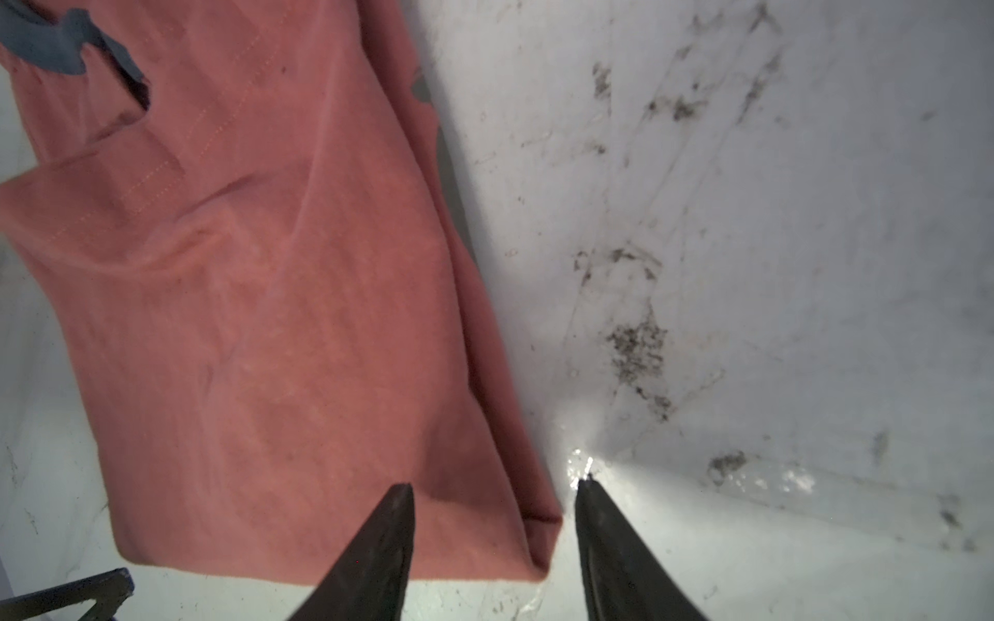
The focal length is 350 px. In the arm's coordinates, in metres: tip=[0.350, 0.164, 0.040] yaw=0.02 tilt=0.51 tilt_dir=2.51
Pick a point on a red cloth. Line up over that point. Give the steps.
Red cloth: pixel (233, 236)
Going straight down, the gripper lands at: (521, 459)
Offset right in the image: about -0.111 m
Offset up in the image: about 0.068 m
Image right, in the arm's axes = (cos(yaw), sin(yaw)) = (cos(0.02), sin(0.02)) = (1.000, 0.020)
Image up, in the arm's axes = (-sin(yaw), cos(yaw)) = (-0.020, 1.000)
Move = offset right * image right + offset up * image up = -0.111 * (1.000, 0.020) + 0.068 * (-0.020, 1.000) = (-0.112, 0.066) m
Goal = tip + move = (0.350, 0.164) + (-0.112, 0.066) = (0.238, 0.230) m
Distance to move = sqrt((-0.112)^2 + 0.066^2) = 0.130 m
Lined up before the move (within 0.02 m)? 0.130 >= 0.02, so no
